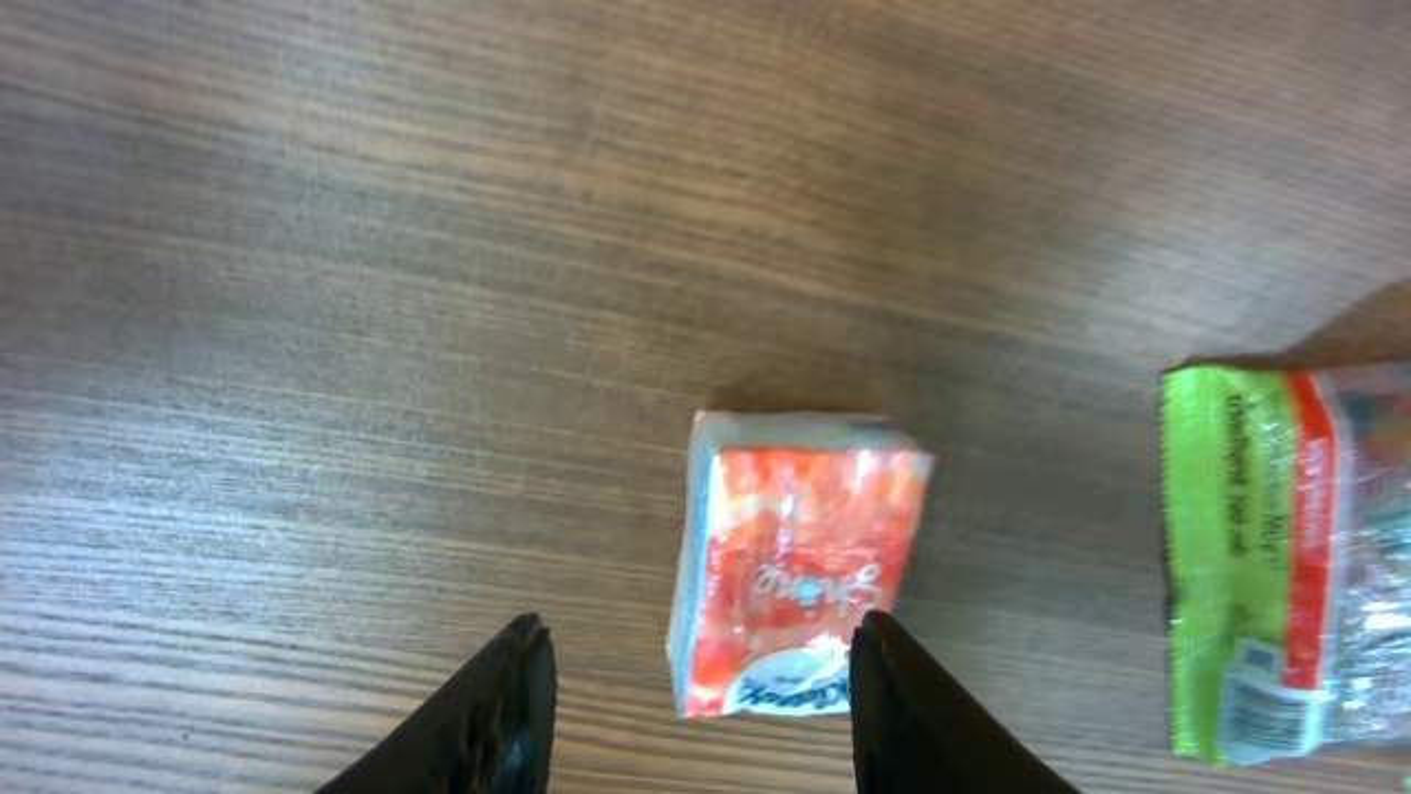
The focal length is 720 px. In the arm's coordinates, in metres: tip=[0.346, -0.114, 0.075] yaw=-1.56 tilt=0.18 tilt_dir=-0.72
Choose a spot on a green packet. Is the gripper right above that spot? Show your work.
Green packet: pixel (1286, 442)
Where the gripper would land: (661, 422)
Offset right in the picture ≈ 0.157 m
Offset up in the picture ≈ -0.004 m
Picture right, in the arm's axes = (cos(yaw), sin(yaw)) = (cos(-1.56), sin(-1.56)) = (0.011, -1.000)
Picture up, in the arm's axes = (-sin(yaw), cos(yaw)) = (1.000, 0.011)
Move = offset right × picture right + offset up × picture up = 0.157 × (0.011, -1.000) + (-0.004) × (1.000, 0.011) = (-0.002, -0.157) m
Goal = tip + move = (0.346, -0.114) + (-0.002, -0.157) = (0.344, -0.271) m
Length of the move = √((-0.002)² + (-0.157)²) = 0.157 m
Lined up (within 0.02 m)? 0.157 ≥ 0.02, so no
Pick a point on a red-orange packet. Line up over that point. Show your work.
Red-orange packet: pixel (805, 492)
Where the gripper would land: (661, 422)
Offset right in the picture ≈ 0.029 m
Offset up in the picture ≈ -0.006 m
Picture right, in the arm's axes = (cos(yaw), sin(yaw)) = (cos(-1.56), sin(-1.56)) = (0.011, -1.000)
Picture up, in the arm's axes = (-sin(yaw), cos(yaw)) = (1.000, 0.011)
Move = offset right × picture right + offset up × picture up = 0.029 × (0.011, -1.000) + (-0.006) × (1.000, 0.011) = (-0.006, -0.029) m
Goal = tip + move = (0.346, -0.114) + (-0.006, -0.029) = (0.340, -0.143) m
Length of the move = √((-0.006)² + (-0.029)²) = 0.030 m
Lined up before moving (within 0.02 m)? 0.030 ≥ 0.02, so no
